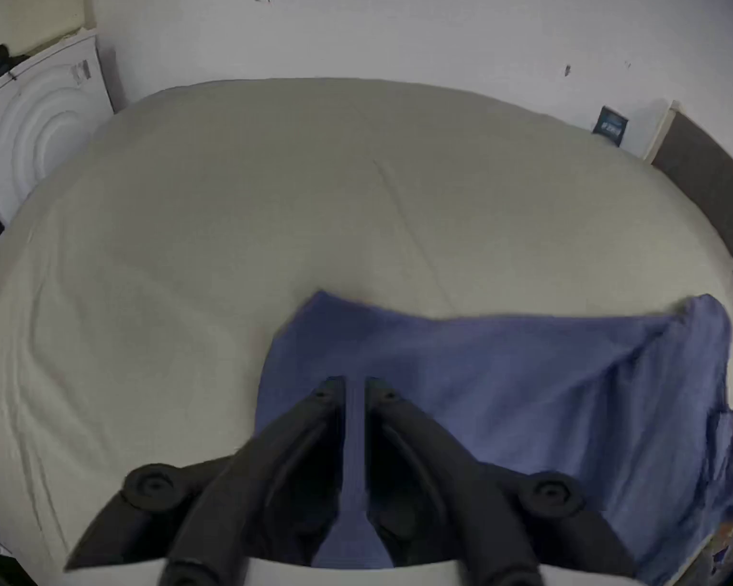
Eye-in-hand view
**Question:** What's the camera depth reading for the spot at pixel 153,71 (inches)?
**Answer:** 20.2 inches.

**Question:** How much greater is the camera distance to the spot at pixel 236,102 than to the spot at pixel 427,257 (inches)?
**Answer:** 8.5 inches.

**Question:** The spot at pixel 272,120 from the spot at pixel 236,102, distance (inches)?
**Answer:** 7.1 inches.

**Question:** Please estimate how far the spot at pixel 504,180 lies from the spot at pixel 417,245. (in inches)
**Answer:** 7.4 inches.

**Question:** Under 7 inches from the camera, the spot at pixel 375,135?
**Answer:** Nope.

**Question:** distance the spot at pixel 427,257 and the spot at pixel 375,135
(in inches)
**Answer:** 9.2 inches.

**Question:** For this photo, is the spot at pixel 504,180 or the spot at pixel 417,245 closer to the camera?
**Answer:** The spot at pixel 417,245.

